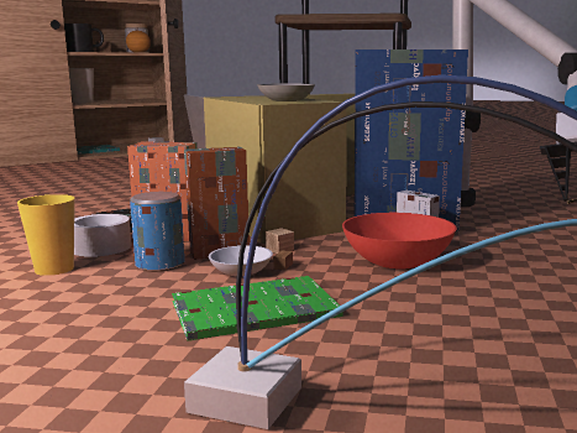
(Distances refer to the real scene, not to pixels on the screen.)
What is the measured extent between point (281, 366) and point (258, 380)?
0.101ft

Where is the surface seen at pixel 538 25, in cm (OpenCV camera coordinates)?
(46.1, -35.3, 111.3)

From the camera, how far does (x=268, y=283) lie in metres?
0.856

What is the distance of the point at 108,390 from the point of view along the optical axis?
0.611 m

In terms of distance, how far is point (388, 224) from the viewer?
3.422 feet

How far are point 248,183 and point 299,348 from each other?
476mm

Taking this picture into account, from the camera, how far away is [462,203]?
4.337ft

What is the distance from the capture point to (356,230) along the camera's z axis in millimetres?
1014

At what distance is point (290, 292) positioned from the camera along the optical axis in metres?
0.821

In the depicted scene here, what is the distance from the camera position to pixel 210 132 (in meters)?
1.246

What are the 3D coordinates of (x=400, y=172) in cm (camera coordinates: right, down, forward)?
(20.8, -8.1, 113.1)

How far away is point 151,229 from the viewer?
0.932m

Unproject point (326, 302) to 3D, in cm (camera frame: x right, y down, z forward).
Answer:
(4.9, 10.9, 78.4)

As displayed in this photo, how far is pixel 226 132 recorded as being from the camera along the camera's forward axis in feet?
3.840
